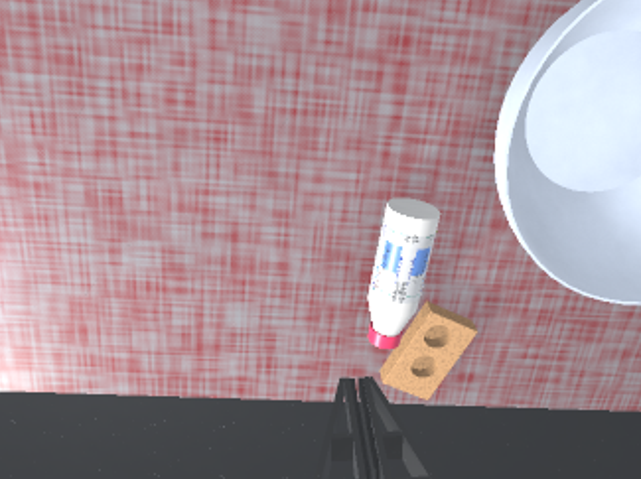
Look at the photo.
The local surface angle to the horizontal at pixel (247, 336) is 0°.
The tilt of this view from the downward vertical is 27°.
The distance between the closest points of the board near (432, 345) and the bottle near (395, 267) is 13 mm.
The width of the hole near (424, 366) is 26 mm.
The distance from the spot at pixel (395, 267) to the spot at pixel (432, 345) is 115 mm.
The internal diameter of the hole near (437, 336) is 26 mm.
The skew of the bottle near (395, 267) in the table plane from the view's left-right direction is 82°.
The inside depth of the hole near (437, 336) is 14 mm.
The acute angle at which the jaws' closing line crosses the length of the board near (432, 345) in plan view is 62°.
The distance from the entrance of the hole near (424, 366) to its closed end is 12 mm.
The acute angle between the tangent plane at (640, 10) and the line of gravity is 44°.
